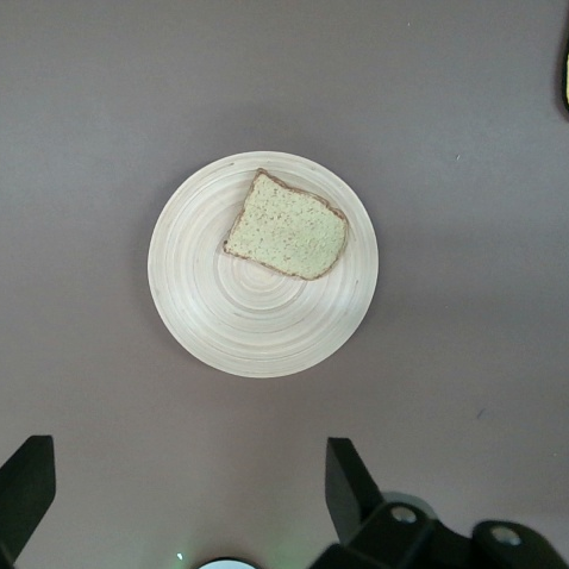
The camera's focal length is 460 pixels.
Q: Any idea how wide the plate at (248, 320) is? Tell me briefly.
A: About 30.0 cm, judging by the image.
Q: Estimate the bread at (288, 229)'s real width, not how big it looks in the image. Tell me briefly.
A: Approximately 14.0 cm.
